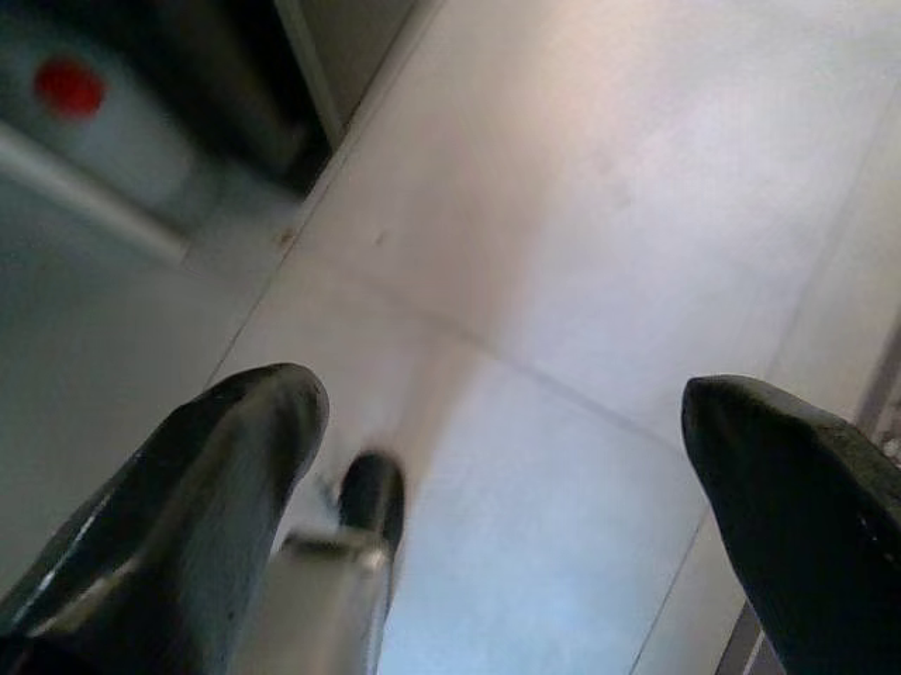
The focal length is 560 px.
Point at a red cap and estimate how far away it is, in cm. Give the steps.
Position in the image: (71, 87)
Endpoints: (51, 109), (88, 66)
Size in the image = sqrt((88 - 51)^2 + (109 - 66)^2) = 57 px
Real size: about 4.4 cm
Depth = focal length * real size / size in the image = 560 * 4.4 / 57 = 43.2 cm
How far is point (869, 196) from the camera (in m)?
0.671
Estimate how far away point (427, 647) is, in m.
0.610
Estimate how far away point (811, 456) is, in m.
0.069
